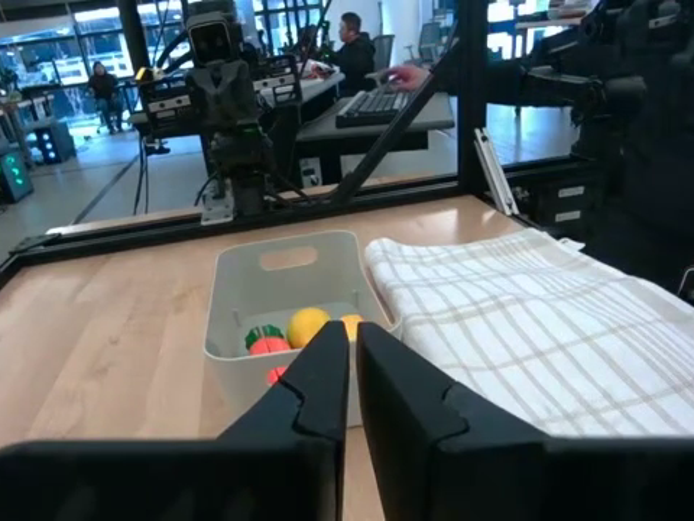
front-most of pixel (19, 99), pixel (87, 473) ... pixel (87, 473)
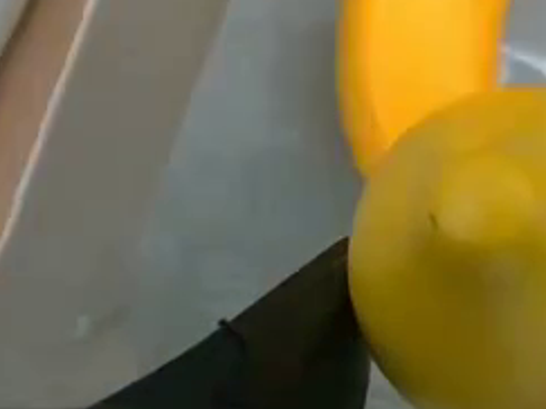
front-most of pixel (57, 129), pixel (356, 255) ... pixel (356, 255)
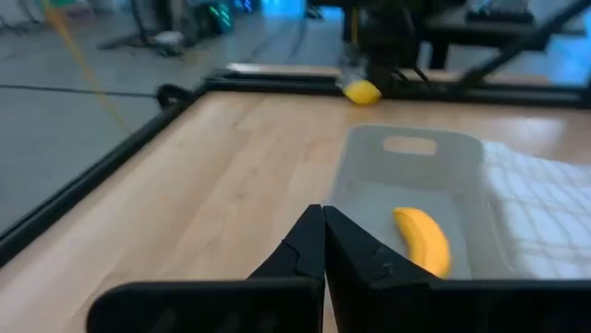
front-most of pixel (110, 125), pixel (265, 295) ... pixel (265, 295)
